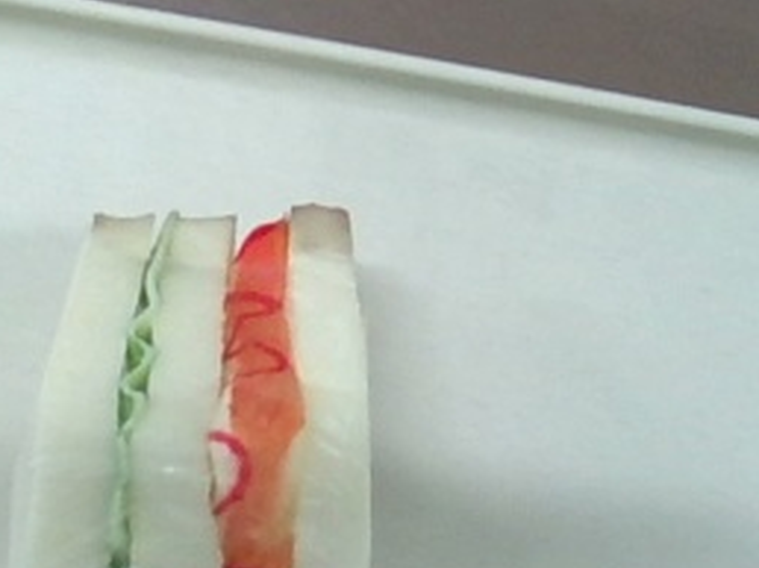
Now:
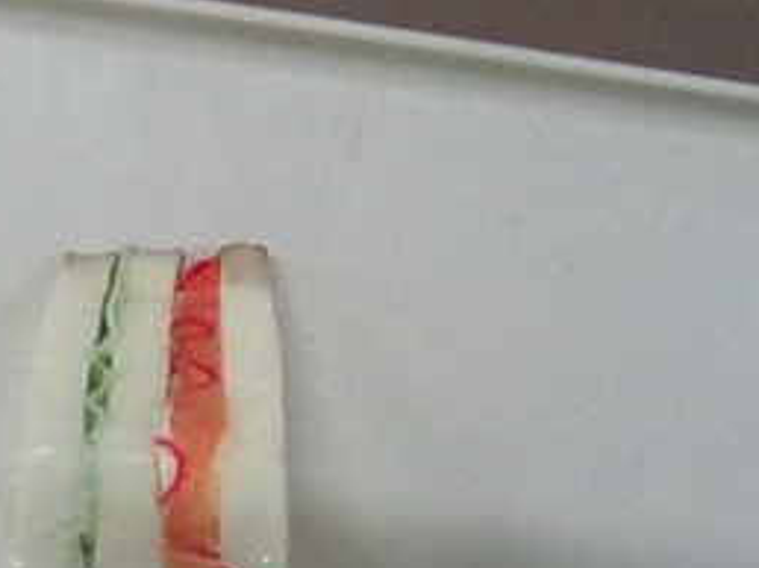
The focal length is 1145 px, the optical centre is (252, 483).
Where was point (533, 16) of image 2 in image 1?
[736, 76]
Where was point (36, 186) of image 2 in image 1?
hidden
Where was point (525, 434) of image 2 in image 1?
[697, 510]
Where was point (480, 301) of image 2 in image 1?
[661, 372]
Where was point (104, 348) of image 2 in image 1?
moved
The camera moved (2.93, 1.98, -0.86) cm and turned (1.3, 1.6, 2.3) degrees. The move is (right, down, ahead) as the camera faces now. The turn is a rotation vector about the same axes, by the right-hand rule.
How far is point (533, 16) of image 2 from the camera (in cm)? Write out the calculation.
Same point in image 1: (736, 76)
Lens distortion: small
Without the rotation = (736, 76) rotated by (-1.3, -1.6, -2.3) degrees = (679, 91)
Parallax in x = 679 − 533 = 146 px
Pixels from centre = 679 − 252 = 427 px
Depth = (focal length × move right − pixels from centre × move ahead) ÷ parallax = (1145 × 2.93 − 427 × (-0.86)) ÷ 146 = (3354.85 − (-367.22)) ÷ 146 = 3722.07 ÷ 146 = 25.5 cm
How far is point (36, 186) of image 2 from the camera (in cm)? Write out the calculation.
Same point in image 1: hidden, so can't triangulate
Depth ≈ 25.0 cm
